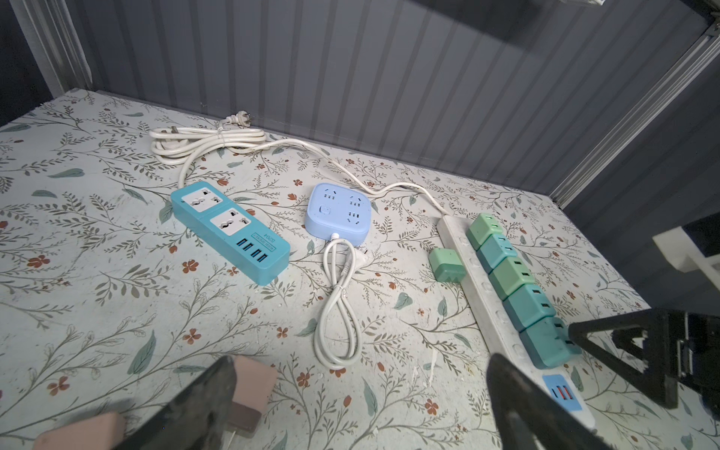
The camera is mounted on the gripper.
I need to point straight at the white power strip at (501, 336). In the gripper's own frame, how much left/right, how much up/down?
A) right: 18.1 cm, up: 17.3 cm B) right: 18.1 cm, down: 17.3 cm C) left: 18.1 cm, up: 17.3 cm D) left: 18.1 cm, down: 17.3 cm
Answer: B
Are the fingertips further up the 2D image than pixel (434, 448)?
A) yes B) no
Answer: A
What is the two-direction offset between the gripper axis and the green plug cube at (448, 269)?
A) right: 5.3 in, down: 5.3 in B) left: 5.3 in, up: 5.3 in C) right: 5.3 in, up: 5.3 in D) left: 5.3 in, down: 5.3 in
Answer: A
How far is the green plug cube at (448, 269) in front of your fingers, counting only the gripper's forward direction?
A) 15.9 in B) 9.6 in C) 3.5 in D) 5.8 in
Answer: B
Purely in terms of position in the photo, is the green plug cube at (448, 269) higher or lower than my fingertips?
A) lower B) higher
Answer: B
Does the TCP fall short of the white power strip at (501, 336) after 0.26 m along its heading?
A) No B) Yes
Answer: A
